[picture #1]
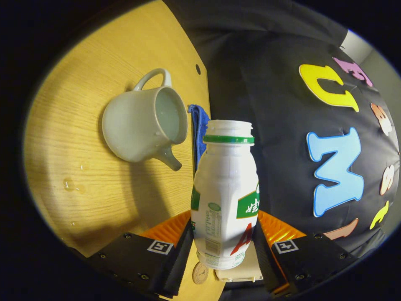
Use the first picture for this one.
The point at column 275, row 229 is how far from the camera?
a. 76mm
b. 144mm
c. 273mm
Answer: a
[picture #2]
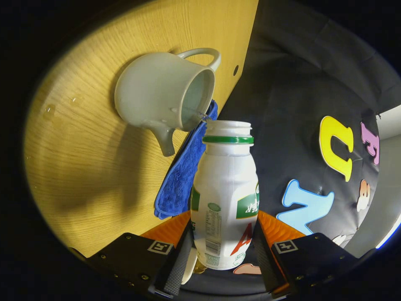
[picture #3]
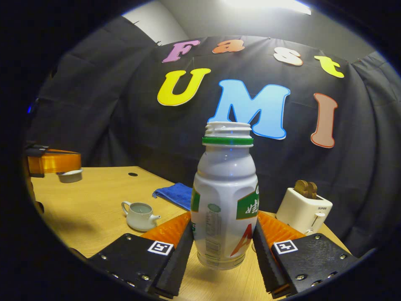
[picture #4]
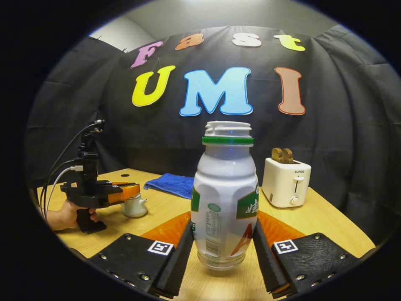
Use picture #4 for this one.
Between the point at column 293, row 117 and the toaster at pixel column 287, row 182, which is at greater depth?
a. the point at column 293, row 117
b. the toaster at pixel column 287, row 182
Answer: a
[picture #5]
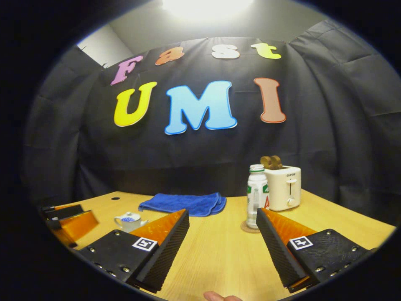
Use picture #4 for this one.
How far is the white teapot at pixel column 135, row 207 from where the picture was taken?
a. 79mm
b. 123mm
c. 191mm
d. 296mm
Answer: d
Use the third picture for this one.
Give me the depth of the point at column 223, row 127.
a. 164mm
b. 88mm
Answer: b
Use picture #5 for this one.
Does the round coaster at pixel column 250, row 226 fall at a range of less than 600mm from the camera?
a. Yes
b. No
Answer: a
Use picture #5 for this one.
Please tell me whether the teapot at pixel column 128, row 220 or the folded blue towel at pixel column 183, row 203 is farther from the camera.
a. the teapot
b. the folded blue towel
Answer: b
